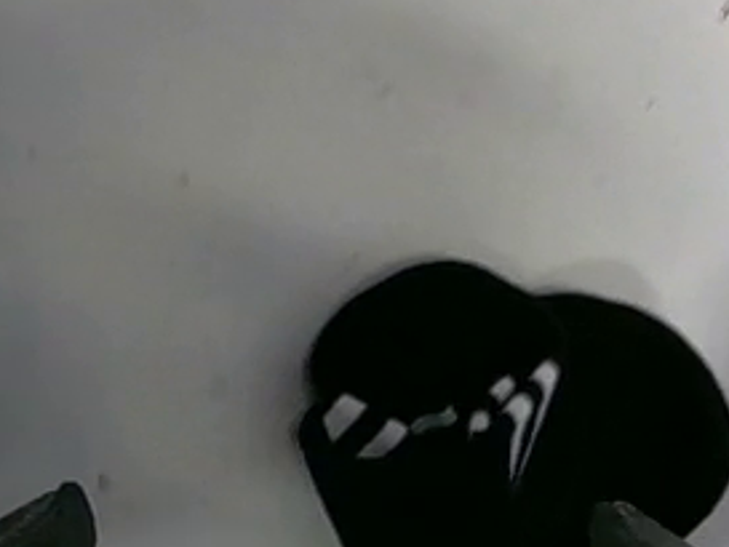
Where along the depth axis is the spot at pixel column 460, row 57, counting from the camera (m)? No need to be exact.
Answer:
about 0.18 m
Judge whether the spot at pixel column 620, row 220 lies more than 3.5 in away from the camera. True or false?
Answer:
true
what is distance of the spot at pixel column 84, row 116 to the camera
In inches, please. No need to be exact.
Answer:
about 6 in
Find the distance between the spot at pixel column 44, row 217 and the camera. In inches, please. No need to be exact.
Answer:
about 6 in
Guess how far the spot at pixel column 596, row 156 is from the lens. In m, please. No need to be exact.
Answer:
about 0.20 m
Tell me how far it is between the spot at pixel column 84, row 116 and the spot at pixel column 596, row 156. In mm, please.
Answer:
about 98 mm
